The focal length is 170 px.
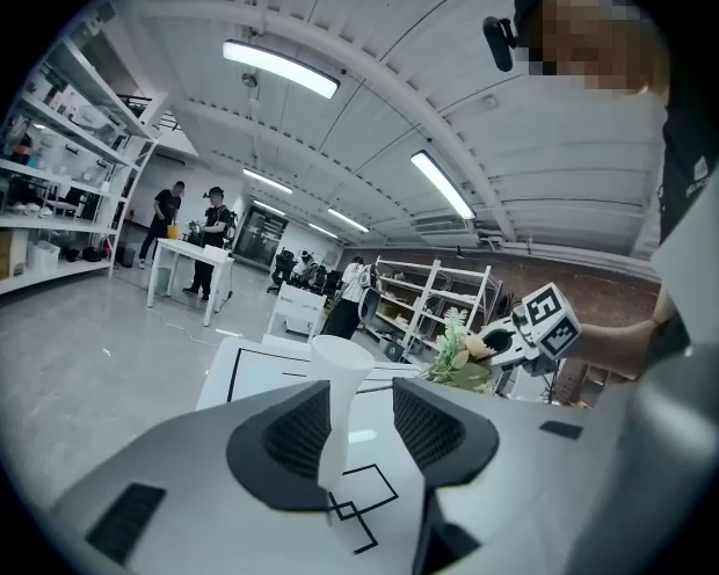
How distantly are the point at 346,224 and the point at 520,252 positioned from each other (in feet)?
14.108

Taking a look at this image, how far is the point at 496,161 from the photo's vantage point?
1.404 m

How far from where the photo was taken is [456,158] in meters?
1.526

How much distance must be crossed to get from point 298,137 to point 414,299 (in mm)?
3872

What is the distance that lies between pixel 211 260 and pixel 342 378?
2.064m

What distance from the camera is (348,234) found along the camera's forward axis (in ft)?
17.243

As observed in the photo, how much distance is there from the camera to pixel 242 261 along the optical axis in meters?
4.699

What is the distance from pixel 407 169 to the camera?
7.538ft

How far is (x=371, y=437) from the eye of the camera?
11.01 inches

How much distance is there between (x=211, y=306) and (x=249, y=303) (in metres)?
1.367

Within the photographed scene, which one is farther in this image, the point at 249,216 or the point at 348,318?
the point at 249,216

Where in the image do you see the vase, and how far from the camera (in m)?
(339, 364), 0.124 m

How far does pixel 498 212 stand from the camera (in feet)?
6.537

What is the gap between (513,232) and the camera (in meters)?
2.275

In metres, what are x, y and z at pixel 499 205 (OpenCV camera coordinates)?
(1.947, -1.157, 1.928)

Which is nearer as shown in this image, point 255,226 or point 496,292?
point 496,292

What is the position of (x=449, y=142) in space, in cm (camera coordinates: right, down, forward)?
(91.4, -149.9, 136.9)
